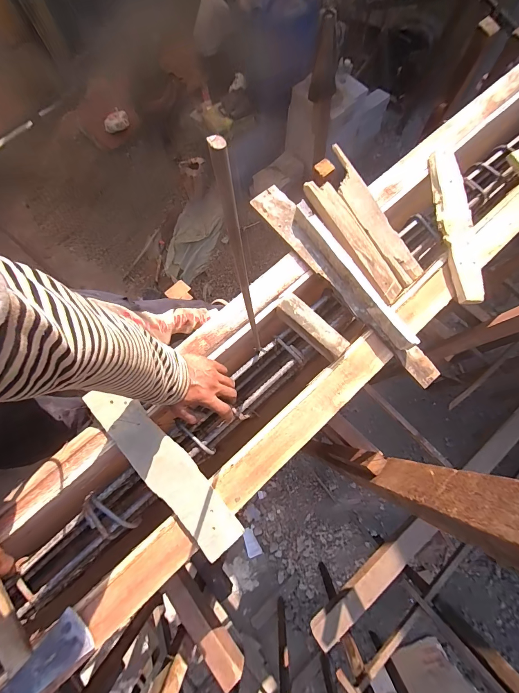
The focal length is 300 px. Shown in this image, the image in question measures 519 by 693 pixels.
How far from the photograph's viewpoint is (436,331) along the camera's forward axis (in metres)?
1.193

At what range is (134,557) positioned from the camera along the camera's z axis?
0.498m

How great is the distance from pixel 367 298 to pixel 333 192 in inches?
8.60

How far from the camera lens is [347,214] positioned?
58.5 cm

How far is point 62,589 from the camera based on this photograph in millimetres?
618

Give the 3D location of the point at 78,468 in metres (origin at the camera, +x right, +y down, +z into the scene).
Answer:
(-0.305, 0.205, 0.527)

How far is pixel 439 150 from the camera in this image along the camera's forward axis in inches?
24.77

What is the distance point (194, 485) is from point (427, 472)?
369 millimetres

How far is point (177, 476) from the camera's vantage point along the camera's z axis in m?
0.507

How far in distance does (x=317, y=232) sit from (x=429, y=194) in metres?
0.286

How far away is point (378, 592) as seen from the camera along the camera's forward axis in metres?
1.504

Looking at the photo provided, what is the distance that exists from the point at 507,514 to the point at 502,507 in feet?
0.043

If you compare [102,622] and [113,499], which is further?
[113,499]

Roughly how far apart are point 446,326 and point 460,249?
0.685m

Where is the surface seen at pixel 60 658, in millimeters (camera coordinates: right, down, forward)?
(-278, 435, 446)

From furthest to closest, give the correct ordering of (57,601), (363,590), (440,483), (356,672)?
(356,672), (363,590), (57,601), (440,483)

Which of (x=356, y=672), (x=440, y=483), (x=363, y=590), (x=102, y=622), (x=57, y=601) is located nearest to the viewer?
(x=440, y=483)

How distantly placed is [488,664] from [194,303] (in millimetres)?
1833

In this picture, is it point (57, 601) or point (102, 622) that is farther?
point (57, 601)

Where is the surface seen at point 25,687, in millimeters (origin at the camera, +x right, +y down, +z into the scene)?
(-314, 457, 430)

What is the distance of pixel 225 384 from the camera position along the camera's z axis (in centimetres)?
55.0

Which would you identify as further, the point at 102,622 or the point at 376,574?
the point at 376,574

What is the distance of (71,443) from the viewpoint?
0.546 metres
